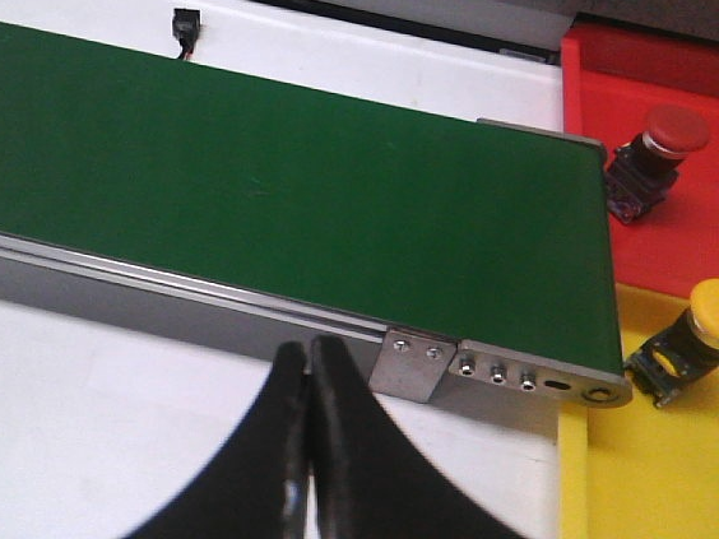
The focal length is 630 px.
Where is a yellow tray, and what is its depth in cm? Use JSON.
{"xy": [638, 461], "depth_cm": 33.1}
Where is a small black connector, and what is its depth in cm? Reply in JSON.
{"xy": [185, 19], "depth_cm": 50.7}
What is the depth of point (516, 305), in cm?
30.5
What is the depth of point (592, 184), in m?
0.36
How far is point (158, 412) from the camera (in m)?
0.33
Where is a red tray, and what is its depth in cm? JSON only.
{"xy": [621, 73], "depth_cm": 52.2}
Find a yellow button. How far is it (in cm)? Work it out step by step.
Pixel: (706, 291)
Edge pixels: (704, 280), (704, 340)
Apparent size = 340 - 280 = 60 px
Real size ≈ 3.0 cm
Depth = focal length · real size / apparent size = 630 · 3.0 / 60 = 31.5 cm
